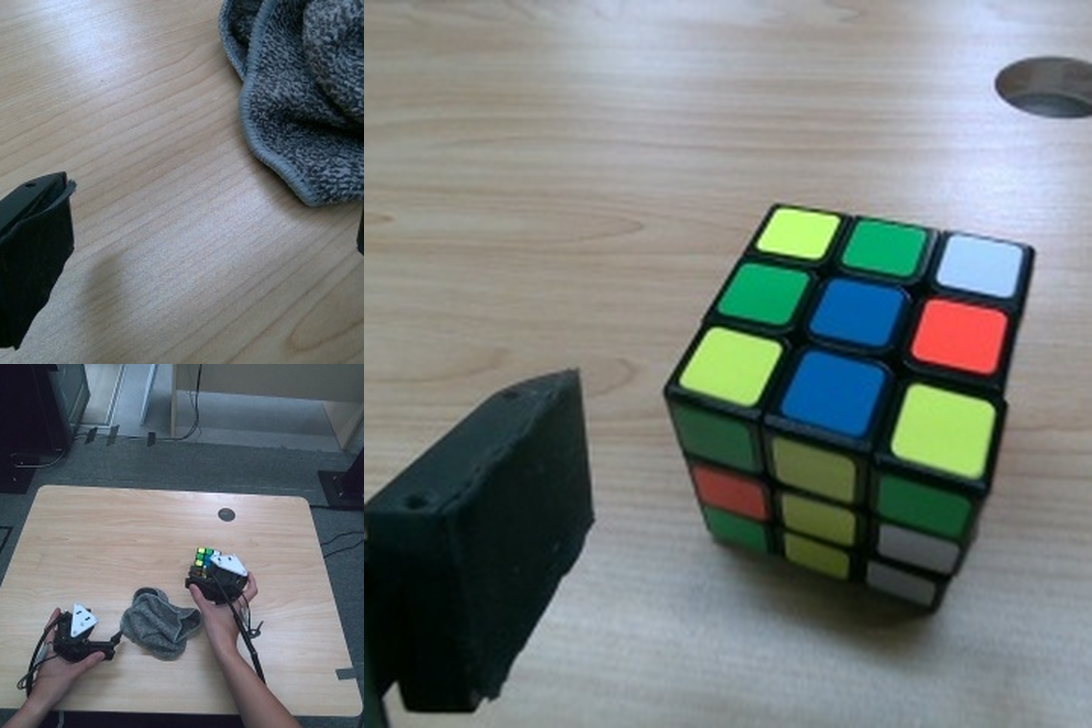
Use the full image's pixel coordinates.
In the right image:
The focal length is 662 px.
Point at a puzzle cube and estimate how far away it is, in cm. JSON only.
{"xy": [850, 408], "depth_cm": 11.1}
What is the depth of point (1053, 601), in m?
0.143
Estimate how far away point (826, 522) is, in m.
0.128
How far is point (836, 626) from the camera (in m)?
0.142
